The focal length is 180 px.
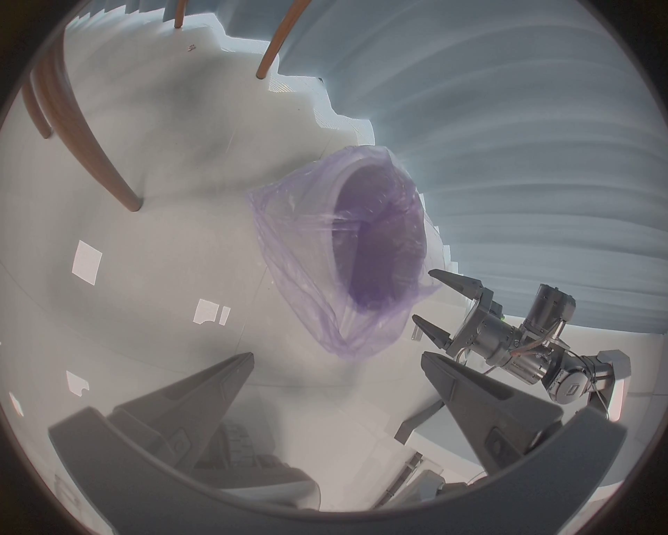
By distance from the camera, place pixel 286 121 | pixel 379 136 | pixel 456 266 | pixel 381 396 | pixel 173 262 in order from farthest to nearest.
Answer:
pixel 456 266, pixel 381 396, pixel 379 136, pixel 286 121, pixel 173 262

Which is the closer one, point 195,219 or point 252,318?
point 195,219

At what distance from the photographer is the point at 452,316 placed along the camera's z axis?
3.938 feet

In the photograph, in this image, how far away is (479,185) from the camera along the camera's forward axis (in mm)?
476

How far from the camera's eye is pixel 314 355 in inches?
19.47

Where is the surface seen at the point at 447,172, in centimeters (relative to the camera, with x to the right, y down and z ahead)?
(39.4, -32.8, 51.2)

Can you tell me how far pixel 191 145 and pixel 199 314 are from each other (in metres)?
0.346

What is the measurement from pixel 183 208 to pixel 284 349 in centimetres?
39.9

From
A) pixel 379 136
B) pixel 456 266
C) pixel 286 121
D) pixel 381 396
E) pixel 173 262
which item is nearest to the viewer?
pixel 173 262

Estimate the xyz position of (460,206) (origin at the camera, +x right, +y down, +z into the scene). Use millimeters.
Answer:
(510, -248, 609)

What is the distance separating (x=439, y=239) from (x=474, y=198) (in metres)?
0.373

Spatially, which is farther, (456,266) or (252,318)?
(456,266)

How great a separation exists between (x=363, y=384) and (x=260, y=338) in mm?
472

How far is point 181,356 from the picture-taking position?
29.3 cm

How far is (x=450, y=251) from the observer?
918 mm

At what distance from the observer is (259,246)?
0.375 m

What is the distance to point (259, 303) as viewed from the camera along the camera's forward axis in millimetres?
390

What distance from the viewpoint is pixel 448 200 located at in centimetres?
61.1

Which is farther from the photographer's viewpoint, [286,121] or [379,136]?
[379,136]

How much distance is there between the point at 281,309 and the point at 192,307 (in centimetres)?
20.0

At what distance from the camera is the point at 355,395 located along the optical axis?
1.985ft

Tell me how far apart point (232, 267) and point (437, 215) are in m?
0.819

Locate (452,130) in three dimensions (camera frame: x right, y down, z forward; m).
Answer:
(0.326, -0.372, 0.358)
